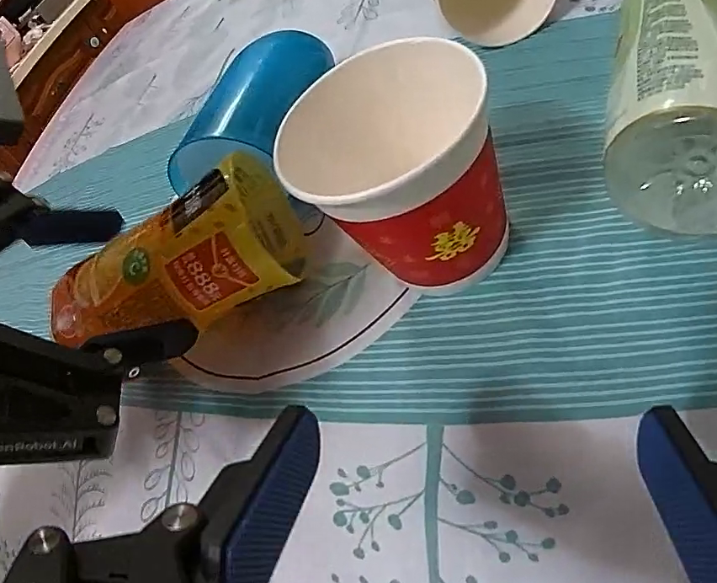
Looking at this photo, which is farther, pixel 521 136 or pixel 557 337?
pixel 521 136

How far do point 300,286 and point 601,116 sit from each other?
6.07 inches

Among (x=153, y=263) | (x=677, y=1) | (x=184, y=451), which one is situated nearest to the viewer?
(x=677, y=1)

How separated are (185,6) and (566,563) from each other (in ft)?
2.307

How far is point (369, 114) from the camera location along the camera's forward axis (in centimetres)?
16.2

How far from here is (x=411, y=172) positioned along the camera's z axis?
12.8 cm

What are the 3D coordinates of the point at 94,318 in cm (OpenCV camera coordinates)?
(-11.5, 1.2, 20.2)

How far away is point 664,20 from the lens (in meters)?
0.137

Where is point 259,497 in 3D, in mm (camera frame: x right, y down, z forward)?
(-20, 38, 90)

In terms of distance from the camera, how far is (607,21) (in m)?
0.231

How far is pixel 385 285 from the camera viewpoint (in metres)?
0.210

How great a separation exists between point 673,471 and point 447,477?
0.086 meters

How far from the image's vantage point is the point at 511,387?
0.164 meters

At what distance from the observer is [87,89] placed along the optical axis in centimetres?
59.7

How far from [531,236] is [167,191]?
24.8 centimetres

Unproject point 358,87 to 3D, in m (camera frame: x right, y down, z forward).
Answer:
(-0.002, -0.068, 0.165)

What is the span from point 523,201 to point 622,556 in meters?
0.139

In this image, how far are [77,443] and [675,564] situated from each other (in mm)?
188

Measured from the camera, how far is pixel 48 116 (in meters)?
1.242

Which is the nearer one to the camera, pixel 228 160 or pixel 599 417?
pixel 599 417

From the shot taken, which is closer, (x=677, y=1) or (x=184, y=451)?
(x=677, y=1)

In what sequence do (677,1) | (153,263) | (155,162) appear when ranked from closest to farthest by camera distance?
1. (677,1)
2. (153,263)
3. (155,162)

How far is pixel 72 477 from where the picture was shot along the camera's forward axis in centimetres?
24.8
